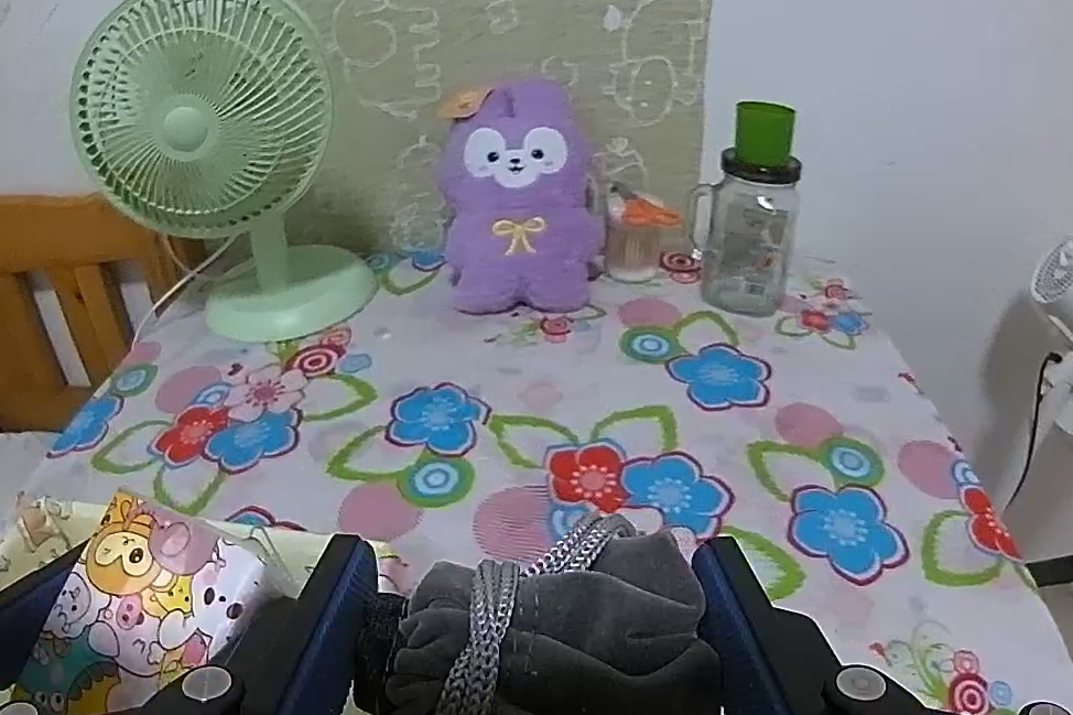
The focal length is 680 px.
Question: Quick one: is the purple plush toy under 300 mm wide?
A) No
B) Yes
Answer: B

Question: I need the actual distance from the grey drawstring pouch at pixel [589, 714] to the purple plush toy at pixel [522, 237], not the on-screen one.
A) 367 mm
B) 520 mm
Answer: B

